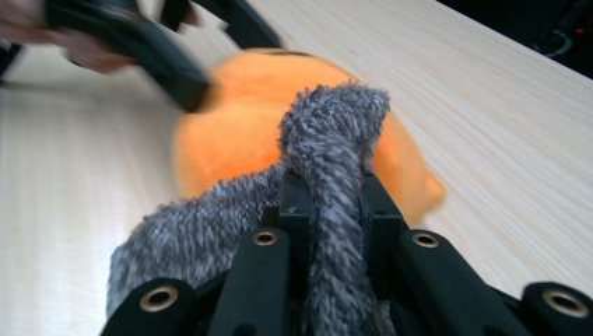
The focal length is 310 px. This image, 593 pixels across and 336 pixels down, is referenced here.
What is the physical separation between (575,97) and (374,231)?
0.419 meters

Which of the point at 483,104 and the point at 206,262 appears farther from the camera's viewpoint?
the point at 483,104

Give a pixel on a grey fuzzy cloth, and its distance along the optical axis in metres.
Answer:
(329, 140), 0.092 metres

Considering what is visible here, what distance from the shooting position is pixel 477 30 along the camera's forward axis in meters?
0.457

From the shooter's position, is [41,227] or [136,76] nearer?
[41,227]

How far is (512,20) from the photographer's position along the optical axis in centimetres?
128.2

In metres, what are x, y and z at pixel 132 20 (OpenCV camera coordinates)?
(-0.069, -0.062, 0.127)

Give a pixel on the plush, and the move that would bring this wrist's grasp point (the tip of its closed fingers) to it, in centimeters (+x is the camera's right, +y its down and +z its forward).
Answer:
[238, 126], offset (-3.1, -2.2, 0.4)

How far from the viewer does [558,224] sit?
21.9 centimetres

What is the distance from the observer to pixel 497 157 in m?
0.262

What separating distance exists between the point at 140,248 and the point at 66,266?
0.108 metres

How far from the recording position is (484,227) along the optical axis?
21.1 cm

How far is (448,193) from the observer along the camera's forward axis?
228mm

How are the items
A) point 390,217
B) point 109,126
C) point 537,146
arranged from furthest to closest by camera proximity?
point 537,146
point 109,126
point 390,217

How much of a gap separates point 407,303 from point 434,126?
25.3 centimetres

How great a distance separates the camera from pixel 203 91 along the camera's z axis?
0.128 metres

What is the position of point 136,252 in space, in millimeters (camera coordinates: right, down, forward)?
(-51, 27, 97)

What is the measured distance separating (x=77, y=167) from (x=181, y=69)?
5.56 inches

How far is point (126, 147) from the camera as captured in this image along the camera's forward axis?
0.751 feet
